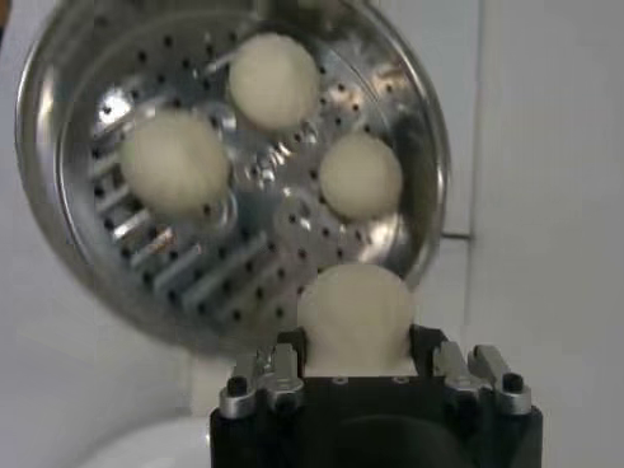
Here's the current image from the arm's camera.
### please estimate depth for the point at 281,239
Give it in cm. No need to be exact.
approx. 36 cm

### I'm checking: the point at 564,410 further than 80 cm from the camera?
no

### whats closer to the camera the point at 472,229 or the point at 94,145
the point at 94,145

### How far apart are the point at 281,239 and the point at 226,118 in real space, point to point (cm)? No need to be exact.
approx. 11 cm

### Checking: how far is the point at 231,60 from my camera right now (cm)? No need to be exact.
approx. 37 cm

### Distance of the point at 355,174 from camera < 20 cm?
no

### Estimate depth: the point at 226,118. Give it in cm. No need to be exact.
approx. 36 cm

